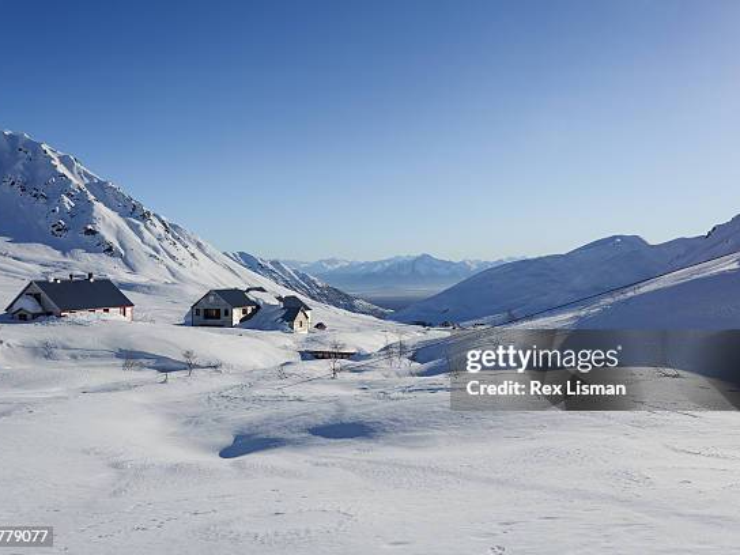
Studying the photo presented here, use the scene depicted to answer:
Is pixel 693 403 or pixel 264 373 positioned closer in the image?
pixel 693 403

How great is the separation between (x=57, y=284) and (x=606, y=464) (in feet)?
198

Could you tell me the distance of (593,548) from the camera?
8.41 meters

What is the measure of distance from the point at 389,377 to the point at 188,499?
2451cm

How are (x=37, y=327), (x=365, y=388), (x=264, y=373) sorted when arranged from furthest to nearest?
(x=37, y=327), (x=264, y=373), (x=365, y=388)

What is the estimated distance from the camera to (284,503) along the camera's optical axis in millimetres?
11997

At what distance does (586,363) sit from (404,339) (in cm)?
3501

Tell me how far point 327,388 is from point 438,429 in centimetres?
1170

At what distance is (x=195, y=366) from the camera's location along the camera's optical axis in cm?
4318

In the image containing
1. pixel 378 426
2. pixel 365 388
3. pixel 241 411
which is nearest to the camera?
pixel 378 426

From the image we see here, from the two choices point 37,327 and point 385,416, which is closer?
point 385,416

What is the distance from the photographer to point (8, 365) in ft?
132

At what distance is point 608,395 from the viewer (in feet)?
80.4

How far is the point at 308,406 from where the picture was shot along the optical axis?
24421mm

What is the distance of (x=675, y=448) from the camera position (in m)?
16.1

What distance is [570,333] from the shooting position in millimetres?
38688

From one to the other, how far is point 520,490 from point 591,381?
1703cm

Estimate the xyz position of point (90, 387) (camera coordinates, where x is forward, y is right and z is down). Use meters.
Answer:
(32.65, -17.24, 6.76)

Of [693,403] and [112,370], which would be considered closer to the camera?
[693,403]

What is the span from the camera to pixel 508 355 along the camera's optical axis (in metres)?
35.2

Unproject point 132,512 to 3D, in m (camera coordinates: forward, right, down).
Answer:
(11.88, -5.33, 5.28)

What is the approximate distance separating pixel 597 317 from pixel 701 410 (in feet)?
67.9

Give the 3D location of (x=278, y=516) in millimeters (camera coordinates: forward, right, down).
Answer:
(11075, -1926, 5017)
